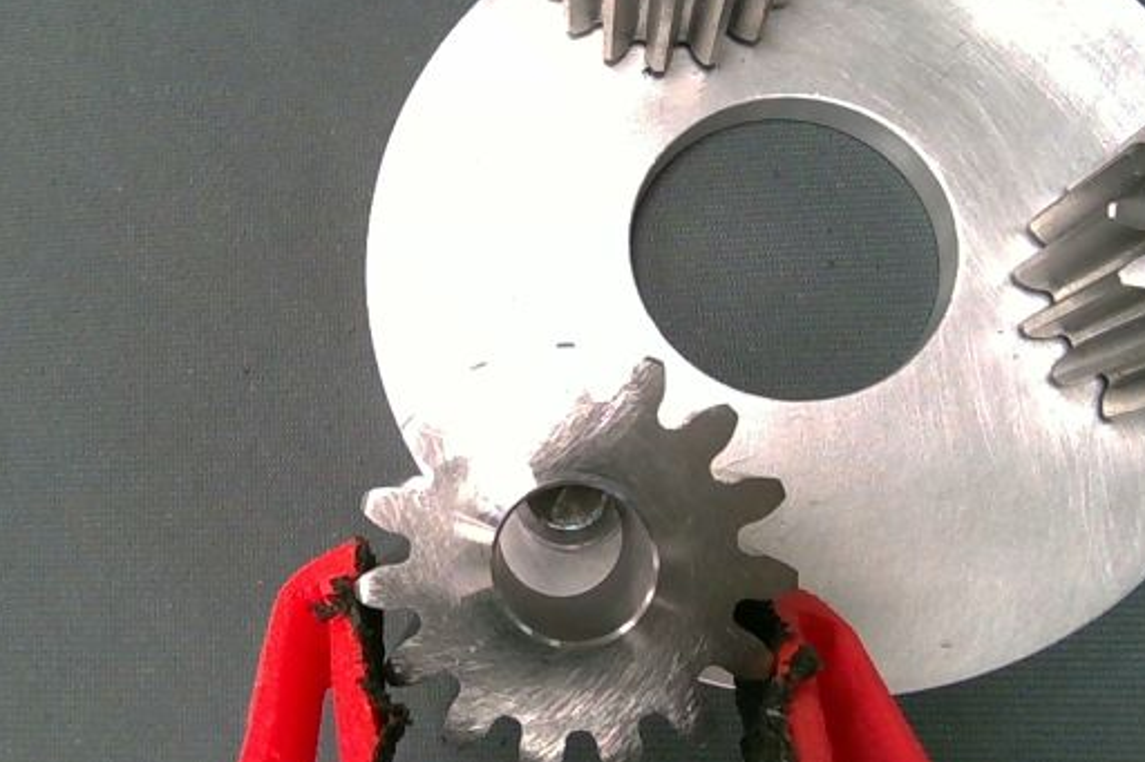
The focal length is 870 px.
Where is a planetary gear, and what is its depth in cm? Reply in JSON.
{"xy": [575, 577], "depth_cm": 8.2}
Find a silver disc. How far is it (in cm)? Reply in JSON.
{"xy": [967, 510], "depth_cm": 12.7}
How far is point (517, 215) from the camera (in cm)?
14.3
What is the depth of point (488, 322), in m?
0.140
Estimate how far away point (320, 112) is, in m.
0.157
